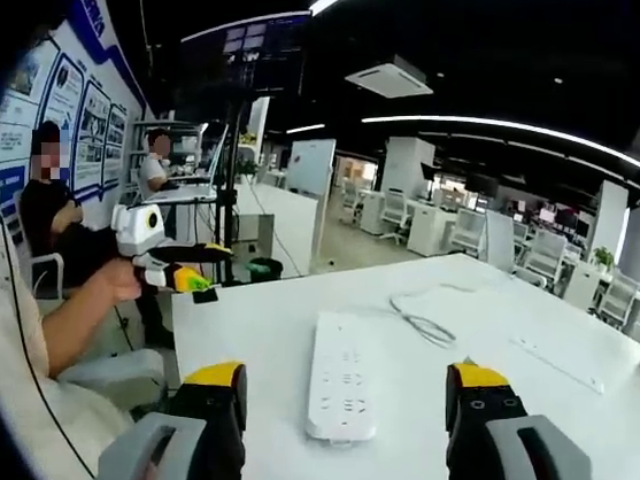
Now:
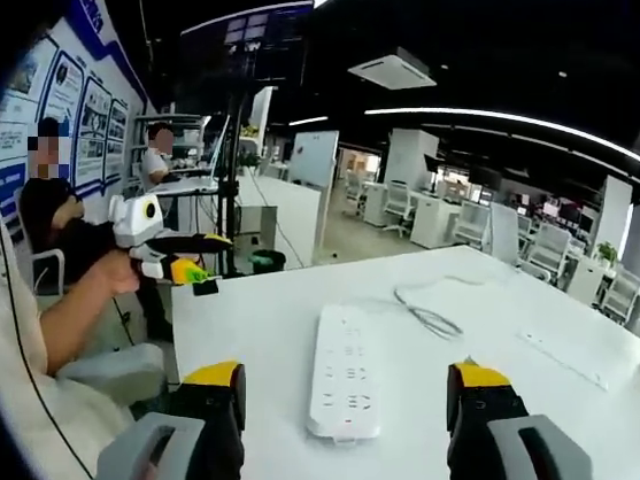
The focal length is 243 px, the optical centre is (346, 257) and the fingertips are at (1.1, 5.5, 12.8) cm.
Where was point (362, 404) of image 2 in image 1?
[357, 407]
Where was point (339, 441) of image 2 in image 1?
[335, 443]
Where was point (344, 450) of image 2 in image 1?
[339, 452]
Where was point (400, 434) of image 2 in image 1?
[396, 437]
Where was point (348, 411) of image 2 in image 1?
[344, 414]
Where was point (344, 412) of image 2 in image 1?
[340, 415]
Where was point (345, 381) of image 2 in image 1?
[341, 386]
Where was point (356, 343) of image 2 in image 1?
[352, 350]
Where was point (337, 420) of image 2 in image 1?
[333, 423]
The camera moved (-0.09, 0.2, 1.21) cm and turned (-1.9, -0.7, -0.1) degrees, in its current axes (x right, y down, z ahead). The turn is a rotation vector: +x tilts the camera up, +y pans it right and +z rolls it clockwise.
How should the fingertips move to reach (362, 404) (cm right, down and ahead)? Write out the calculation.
In image 1: (357, 407)
Lens distortion: too large to triangulate
Depth ≈ 21.1 cm
Right of the camera ≈ 1.6 cm
Down from the camera ≈ 14.7 cm
Offset = (right, down, depth) − fingertips = (1.6, 14.7, 21.1) − (1.1, 5.5, 12.8) = (0.5, 9.2, 8.3) cm
Between the fingers? no
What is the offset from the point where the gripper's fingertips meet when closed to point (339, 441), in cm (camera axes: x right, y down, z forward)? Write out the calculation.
In image 1: (335, 443)
Lens distortion: too large to triangulate
Depth ≈ 18.7 cm
Right of the camera ≈ -0.6 cm
Down from the camera ≈ 18.0 cm
Offset = (right, down, depth) − fingertips = (-0.6, 18.0, 18.7) − (1.1, 5.5, 12.8) = (-1.7, 12.5, 5.9) cm
Between the fingers? no
